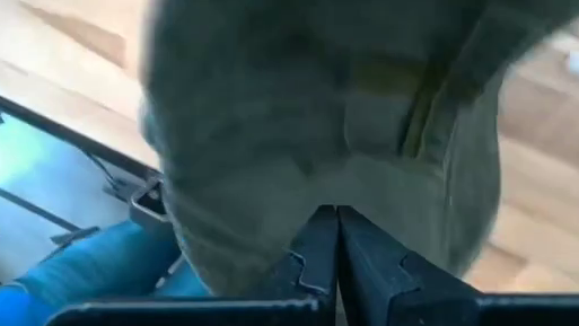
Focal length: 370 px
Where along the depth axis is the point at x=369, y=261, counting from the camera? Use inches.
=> I'd estimate 2.7 inches.
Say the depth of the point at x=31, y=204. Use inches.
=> I'd say 86.9 inches.
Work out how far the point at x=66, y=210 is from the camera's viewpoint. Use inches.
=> Looks like 82.9 inches.
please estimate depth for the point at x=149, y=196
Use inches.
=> I'd say 14.7 inches.
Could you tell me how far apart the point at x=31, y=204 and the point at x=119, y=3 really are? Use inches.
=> roughly 93.3 inches
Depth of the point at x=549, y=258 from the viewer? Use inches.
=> That's 11.6 inches.
